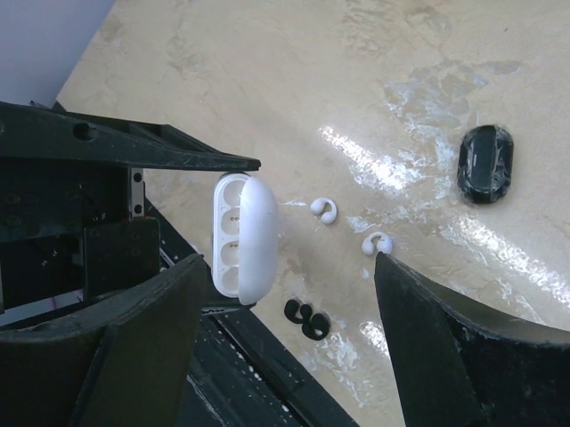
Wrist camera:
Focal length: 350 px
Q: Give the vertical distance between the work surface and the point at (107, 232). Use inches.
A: 7.6 inches
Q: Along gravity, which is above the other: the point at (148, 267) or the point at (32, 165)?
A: The point at (32, 165)
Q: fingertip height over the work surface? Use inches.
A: 7.6 inches
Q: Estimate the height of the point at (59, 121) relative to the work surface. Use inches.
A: 9.6 inches
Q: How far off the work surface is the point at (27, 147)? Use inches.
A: 9.9 inches
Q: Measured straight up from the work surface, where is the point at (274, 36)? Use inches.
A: 0.0 inches
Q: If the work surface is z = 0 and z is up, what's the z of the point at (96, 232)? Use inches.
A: 7.9 inches
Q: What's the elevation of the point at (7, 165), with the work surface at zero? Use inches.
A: 9.7 inches
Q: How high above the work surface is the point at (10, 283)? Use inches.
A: 9.0 inches
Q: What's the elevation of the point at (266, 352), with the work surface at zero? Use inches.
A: 0.0 inches
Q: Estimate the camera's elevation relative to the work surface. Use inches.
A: 13.0 inches
